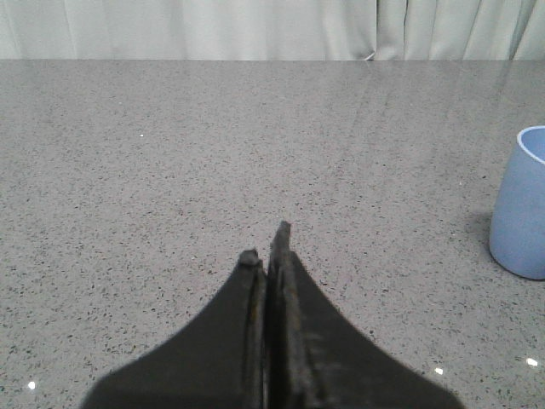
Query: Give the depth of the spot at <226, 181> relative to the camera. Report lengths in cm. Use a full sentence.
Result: The estimated depth of the spot at <226, 181> from the camera is 43.7 centimetres.
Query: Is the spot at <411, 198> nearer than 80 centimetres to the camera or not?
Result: yes
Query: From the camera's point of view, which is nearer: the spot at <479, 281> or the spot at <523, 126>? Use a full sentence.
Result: The spot at <479, 281> and the spot at <523, 126> differ in depth, and the closer of them is the spot at <479, 281>.
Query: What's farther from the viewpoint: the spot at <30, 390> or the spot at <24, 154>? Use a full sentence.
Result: Of the spot at <30, 390> and the spot at <24, 154>, the more remote from the camera is the spot at <24, 154>.
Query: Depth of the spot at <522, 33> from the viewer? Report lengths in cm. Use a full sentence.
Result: From where the picture was taken, the spot at <522, 33> is about 79.4 centimetres away.
